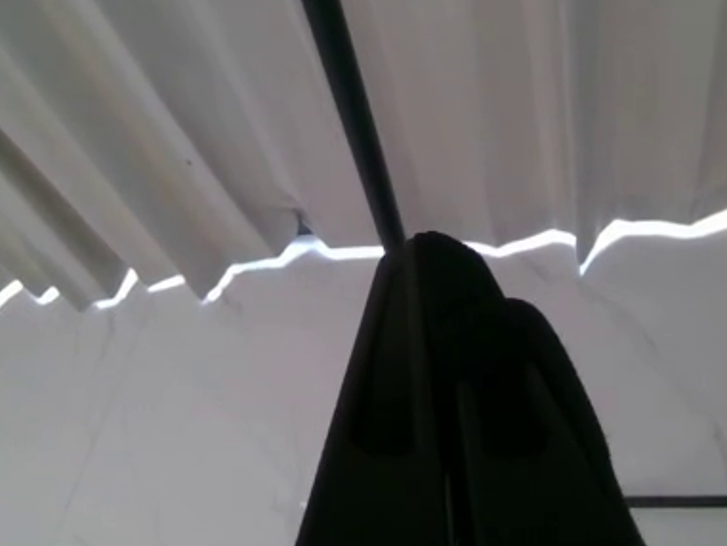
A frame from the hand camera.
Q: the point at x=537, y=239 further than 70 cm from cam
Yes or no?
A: Yes.
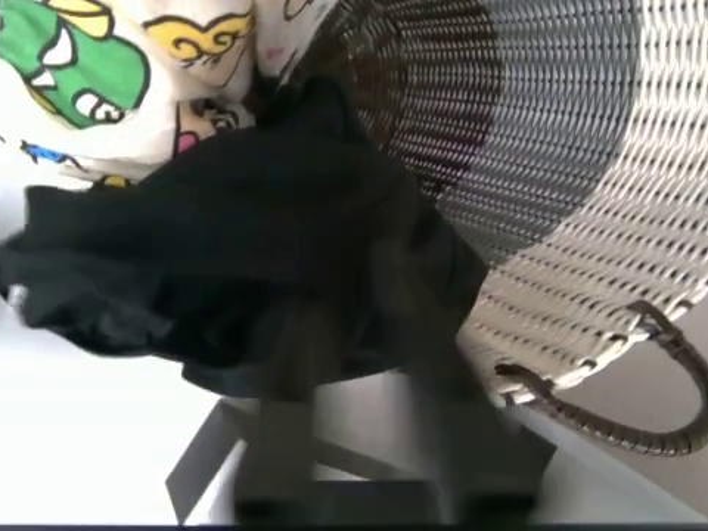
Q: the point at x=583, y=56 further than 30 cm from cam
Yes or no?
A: Yes.
